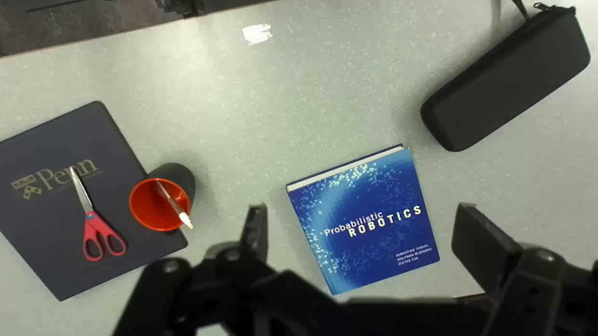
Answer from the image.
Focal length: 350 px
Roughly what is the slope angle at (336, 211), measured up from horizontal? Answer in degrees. approximately 4 degrees
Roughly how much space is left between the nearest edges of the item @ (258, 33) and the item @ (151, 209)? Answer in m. approximately 0.213 m
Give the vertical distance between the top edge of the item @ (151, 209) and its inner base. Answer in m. approximately 0.076 m
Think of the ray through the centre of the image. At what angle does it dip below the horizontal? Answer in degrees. approximately 67 degrees
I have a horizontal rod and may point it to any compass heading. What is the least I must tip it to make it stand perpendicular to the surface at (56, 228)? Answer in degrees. approximately 82 degrees
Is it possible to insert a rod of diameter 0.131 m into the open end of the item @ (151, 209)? no
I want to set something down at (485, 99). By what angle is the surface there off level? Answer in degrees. approximately 2 degrees
